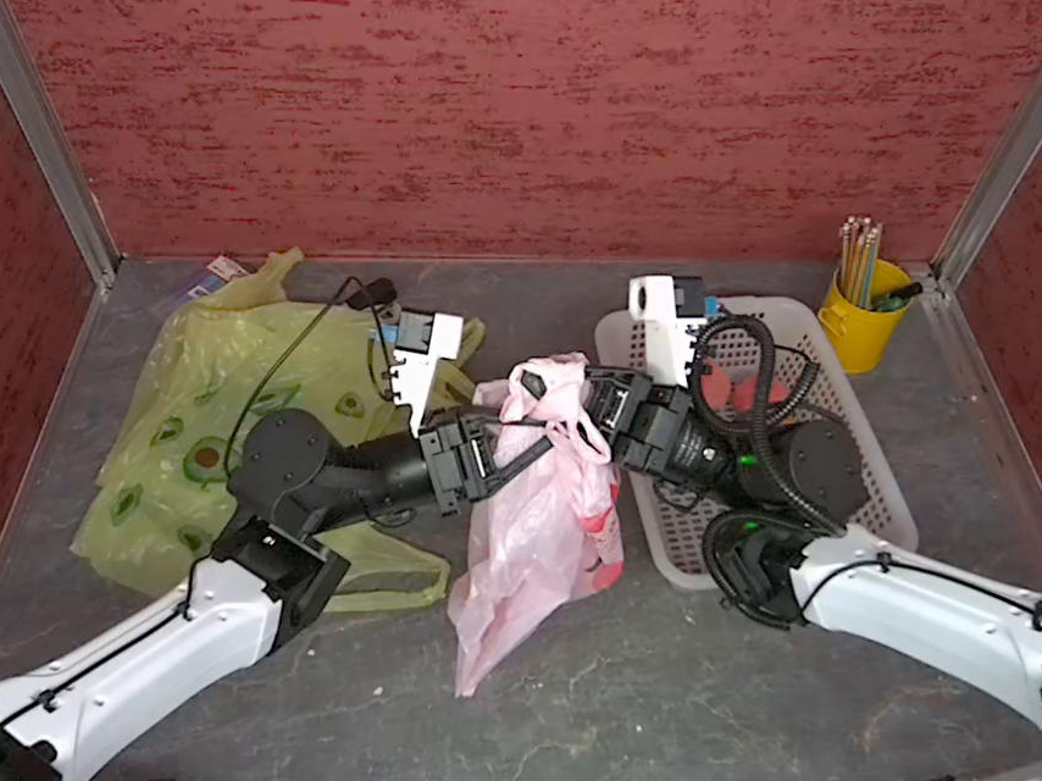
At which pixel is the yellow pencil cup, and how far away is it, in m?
(865, 339), 1.084 m
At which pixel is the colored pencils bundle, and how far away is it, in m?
(860, 237), 1.022 m
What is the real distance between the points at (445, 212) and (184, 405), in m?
0.420
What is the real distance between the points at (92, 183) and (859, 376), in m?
1.023
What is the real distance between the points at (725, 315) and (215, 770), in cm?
62.3
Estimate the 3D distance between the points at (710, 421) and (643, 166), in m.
0.589
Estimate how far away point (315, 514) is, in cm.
60.0
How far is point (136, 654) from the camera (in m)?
0.503
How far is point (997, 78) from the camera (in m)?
1.049
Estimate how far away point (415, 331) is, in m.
0.633
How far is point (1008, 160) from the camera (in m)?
1.087
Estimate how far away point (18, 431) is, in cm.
106.0
